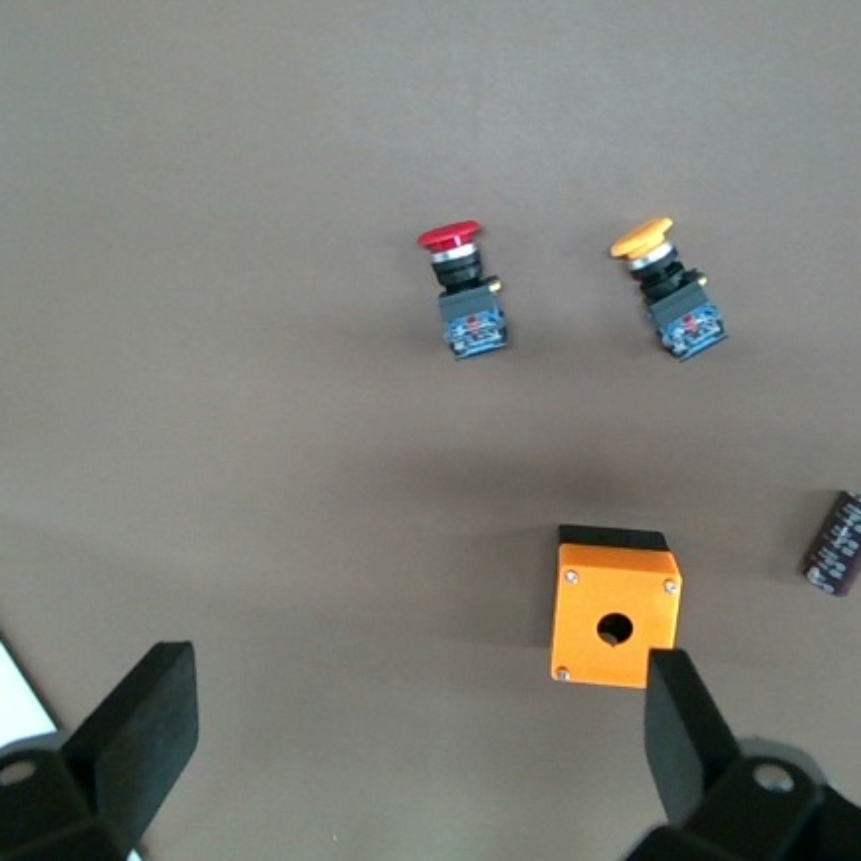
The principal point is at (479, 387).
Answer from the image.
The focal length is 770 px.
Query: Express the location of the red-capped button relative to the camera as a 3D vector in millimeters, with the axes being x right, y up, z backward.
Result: (-14, 89, -445)
